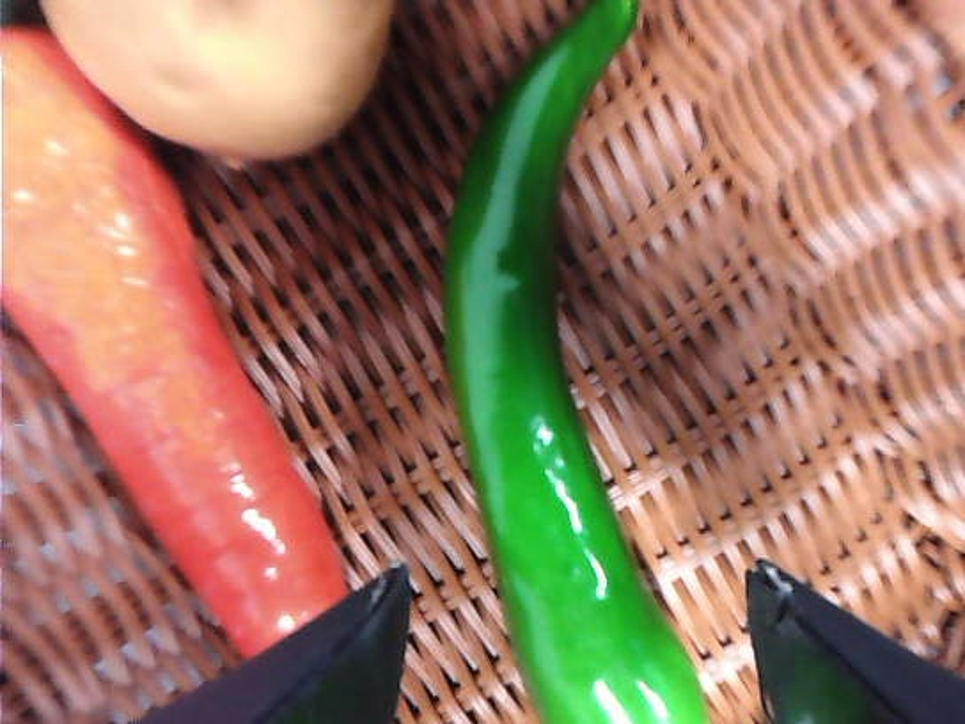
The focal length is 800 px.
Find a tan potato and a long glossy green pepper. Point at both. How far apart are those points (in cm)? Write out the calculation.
Tan potato: at (224, 62), depth ≈ 12.2 cm
Long glossy green pepper: at (541, 478), depth ≈ 14.7 cm
Difference in the image plane ≈ 7.9 cm
Depth difference = 14.7 - 12.2 = 2.5 cm
Straight-line distance = √(difference in the image plane² + depth difference²) = √(7.9² + 2.5²) = 8.3 cm
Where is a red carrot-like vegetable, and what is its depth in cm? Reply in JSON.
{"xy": [151, 373], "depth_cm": 14.1}
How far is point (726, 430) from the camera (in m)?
0.18
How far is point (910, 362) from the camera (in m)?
0.16
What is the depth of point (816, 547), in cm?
18.0
